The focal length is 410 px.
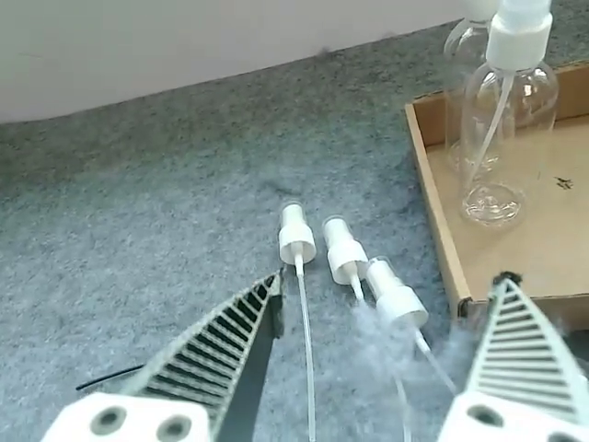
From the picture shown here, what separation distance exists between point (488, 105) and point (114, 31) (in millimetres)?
375

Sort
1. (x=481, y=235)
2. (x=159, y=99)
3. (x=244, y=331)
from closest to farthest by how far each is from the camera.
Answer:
(x=244, y=331), (x=481, y=235), (x=159, y=99)

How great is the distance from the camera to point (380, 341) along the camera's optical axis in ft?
0.717

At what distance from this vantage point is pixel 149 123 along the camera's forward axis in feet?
1.392

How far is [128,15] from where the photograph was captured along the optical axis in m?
0.403

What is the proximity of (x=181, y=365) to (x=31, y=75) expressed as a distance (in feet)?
1.595

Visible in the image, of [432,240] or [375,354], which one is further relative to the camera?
[432,240]

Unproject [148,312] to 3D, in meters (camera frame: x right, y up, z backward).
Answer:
(-0.095, -0.060, -0.273)

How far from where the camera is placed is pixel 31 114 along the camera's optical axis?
493 millimetres

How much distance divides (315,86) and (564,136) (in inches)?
8.17

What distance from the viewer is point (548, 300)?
0.173 meters

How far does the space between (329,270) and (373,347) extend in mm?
56

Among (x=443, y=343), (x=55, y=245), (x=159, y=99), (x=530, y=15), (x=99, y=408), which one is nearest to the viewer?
(x=99, y=408)

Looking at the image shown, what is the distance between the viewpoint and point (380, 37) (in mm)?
408

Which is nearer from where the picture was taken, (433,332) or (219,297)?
(433,332)

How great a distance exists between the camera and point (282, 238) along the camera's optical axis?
25.8 centimetres

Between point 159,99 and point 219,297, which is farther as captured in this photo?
point 159,99

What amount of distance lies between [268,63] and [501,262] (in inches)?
12.18

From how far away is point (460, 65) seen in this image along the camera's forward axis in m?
0.221

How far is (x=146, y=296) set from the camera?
28.2cm

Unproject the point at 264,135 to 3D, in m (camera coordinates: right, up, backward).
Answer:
(-0.025, 0.073, -0.360)

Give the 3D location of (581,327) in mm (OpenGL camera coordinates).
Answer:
(131, -49, -190)

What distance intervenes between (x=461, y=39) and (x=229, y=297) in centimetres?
19.6
